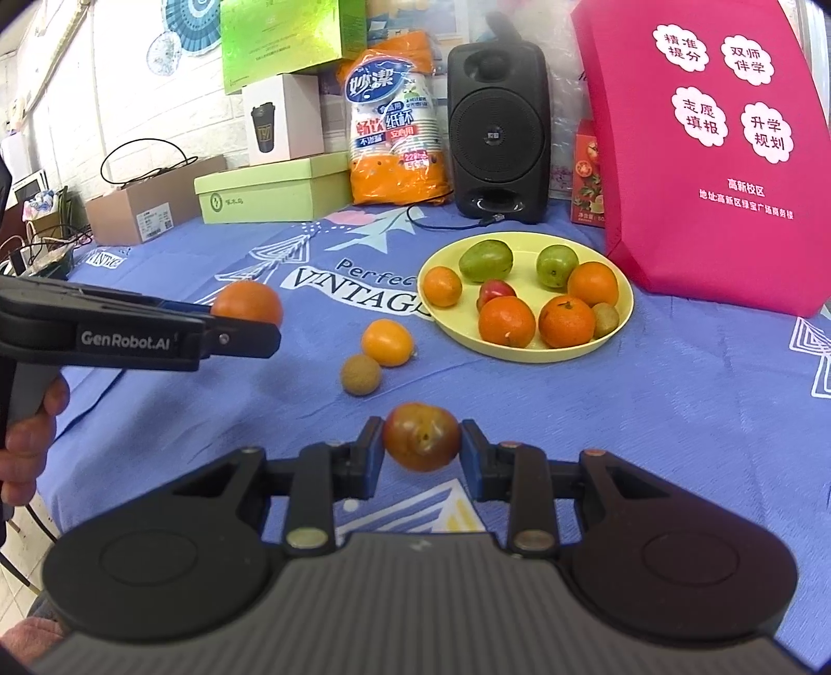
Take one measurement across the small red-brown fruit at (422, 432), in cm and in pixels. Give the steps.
True span ≈ 2.4 cm
Edges: (415, 471), (428, 405)
Span in the image = √((428 − 415)² + (471 − 405)²) = 67 px
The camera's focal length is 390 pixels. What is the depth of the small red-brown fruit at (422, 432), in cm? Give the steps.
Depth = focal length × true span / span in the image = 390 × 2.4 / 67 = 14.0 cm
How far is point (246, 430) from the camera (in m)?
0.221
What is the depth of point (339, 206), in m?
0.563
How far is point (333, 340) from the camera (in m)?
0.298
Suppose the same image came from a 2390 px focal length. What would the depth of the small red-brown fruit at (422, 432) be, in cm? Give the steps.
Depth = focal length × true span / span in the image = 2390 × 2.4 / 67 = 85.6 cm
